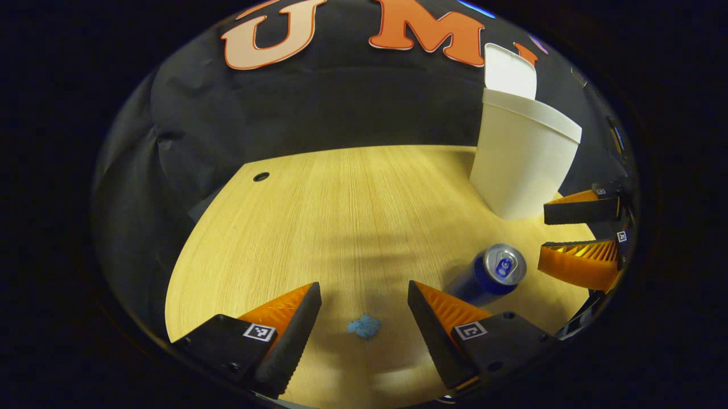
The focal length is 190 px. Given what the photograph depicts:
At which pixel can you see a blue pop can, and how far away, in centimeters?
(489, 275), 11.3 centimeters

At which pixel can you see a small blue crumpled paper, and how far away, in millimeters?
(365, 326), 156 millimeters

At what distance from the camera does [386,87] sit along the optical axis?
0.348m

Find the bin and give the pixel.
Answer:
(523, 159)

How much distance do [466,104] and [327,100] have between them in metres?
0.386

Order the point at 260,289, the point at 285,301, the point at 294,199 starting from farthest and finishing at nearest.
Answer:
1. the point at 294,199
2. the point at 260,289
3. the point at 285,301

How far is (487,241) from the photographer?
0.777 ft

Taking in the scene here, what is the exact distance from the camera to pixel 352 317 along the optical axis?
0.554ft

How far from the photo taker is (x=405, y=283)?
201mm

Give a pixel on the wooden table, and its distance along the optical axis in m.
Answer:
(342, 216), 0.291 m

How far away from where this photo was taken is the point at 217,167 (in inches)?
16.73

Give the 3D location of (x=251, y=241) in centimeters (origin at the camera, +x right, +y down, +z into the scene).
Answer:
(-18.3, 6.1, 25.2)

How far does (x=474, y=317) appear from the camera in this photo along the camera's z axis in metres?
0.074

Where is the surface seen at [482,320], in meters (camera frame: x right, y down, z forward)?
(0.063, 0.068, 0.064)

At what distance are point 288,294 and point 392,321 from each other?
0.122 meters

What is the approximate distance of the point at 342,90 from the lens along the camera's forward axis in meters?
0.346

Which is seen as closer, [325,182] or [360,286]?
[360,286]

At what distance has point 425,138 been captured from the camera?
1.587 feet

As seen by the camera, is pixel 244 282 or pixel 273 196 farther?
pixel 273 196

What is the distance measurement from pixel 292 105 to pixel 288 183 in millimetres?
228

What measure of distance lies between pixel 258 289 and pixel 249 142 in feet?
1.482
